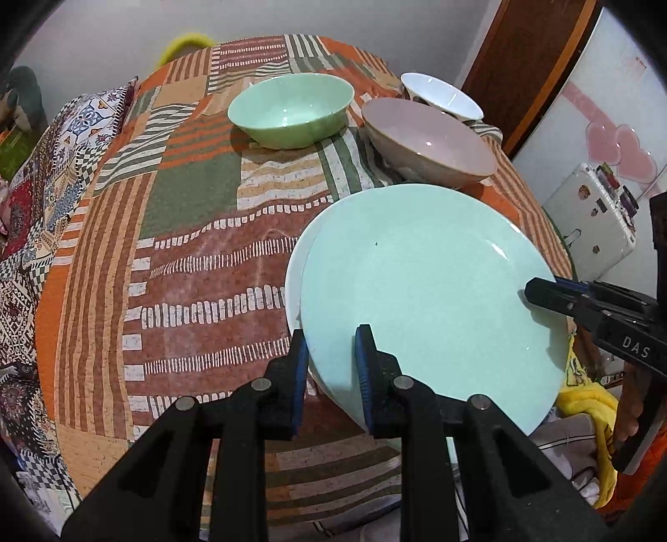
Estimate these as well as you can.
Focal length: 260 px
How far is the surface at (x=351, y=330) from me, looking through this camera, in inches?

4.9 in.

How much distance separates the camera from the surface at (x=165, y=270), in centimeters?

18.2 cm.

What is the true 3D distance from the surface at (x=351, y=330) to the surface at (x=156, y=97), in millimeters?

628 mm.

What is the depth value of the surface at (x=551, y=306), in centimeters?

12.4 cm.

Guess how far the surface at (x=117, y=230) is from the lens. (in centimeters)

19.5 cm.

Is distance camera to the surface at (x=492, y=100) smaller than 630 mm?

No.

